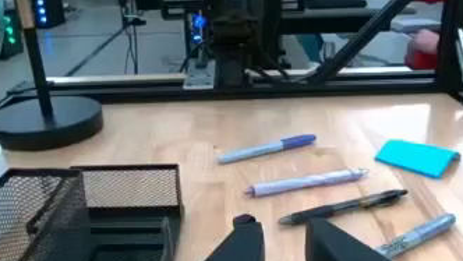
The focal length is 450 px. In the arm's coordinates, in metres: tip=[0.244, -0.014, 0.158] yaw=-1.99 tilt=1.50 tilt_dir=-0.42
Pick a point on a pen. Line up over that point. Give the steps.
Pen: at (382, 198)
Where the gripper would land: below the picture
Offset right in the picture ≈ 0.128 m
Offset up in the picture ≈ 0.300 m
Picture right, in the arm's axes = (cos(yaw), sin(yaw)) = (cos(-1.99), sin(-1.99)) = (-0.407, -0.913)
Picture up, in the arm's axes = (-sin(yaw), cos(yaw)) = (0.913, -0.407)
Move = offset right × picture right + offset up × picture up = 0.128 × (-0.407, -0.913) + 0.300 × (0.913, -0.407) = (0.222, -0.239) m
Goal = tip + move = (0.244, -0.014) + (0.222, -0.239) = (0.466, -0.253) m
Distance to move = √(0.222² + (-0.239)²) = 0.326 m
Lined up already (within 0.02 m)? 0.326 ≥ 0.02, so no
